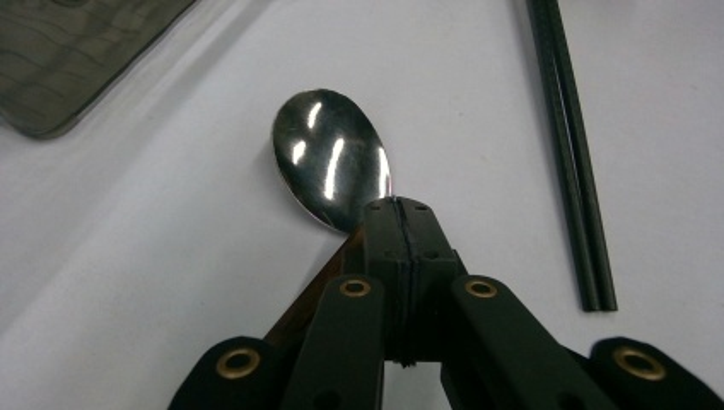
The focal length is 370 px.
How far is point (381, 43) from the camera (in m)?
0.164
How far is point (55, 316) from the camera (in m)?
0.108
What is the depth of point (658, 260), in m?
0.123
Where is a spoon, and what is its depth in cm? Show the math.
Pixel: (330, 156)
Opposite edges: (292, 192), (367, 120)
Apparent span = √((367 - 292)² + (192 - 120)²) = 104 px
Actual span ≈ 3.6 cm
Depth = focal length × actual span / apparent span = 370 × 3.6 / 104 = 12.8 cm
